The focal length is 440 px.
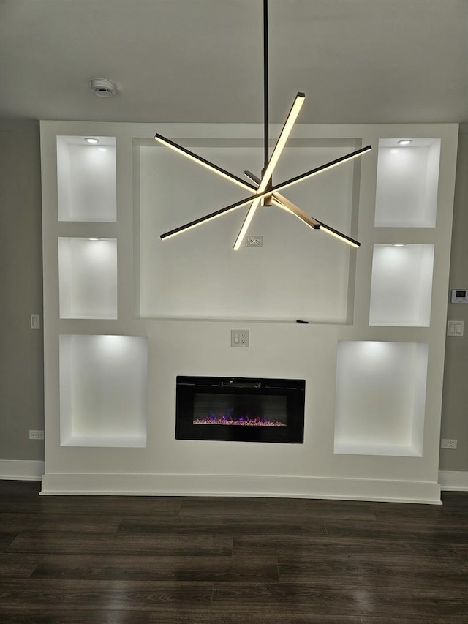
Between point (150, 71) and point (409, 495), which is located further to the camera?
point (409, 495)

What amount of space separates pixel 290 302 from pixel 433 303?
107 cm

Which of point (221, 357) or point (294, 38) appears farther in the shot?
point (221, 357)

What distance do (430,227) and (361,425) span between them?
1667mm

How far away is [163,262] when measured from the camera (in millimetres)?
3561

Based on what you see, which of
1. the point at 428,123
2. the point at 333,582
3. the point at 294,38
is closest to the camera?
the point at 294,38

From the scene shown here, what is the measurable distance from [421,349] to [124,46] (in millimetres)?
2862

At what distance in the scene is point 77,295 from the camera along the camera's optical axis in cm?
360

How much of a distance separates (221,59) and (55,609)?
289cm

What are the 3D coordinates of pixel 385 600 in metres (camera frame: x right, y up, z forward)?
(0.79, -1.52, 2.30)

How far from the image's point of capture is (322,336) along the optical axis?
10.9ft

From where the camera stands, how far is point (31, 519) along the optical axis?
3.01 metres

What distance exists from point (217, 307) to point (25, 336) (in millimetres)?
1566

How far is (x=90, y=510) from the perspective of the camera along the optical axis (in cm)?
313

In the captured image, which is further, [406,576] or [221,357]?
[221,357]

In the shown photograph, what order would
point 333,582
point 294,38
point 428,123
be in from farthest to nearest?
point 428,123 → point 333,582 → point 294,38

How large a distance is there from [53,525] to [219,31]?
3.09 meters

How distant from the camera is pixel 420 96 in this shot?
263 centimetres

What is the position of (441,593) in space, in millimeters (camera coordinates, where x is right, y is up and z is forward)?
(1119, -1519, 2359)

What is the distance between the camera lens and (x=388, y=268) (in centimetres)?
352

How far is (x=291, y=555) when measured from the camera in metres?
2.65

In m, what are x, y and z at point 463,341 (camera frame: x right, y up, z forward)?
(1.81, -0.23, 3.45)

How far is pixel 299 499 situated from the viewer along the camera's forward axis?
3354mm
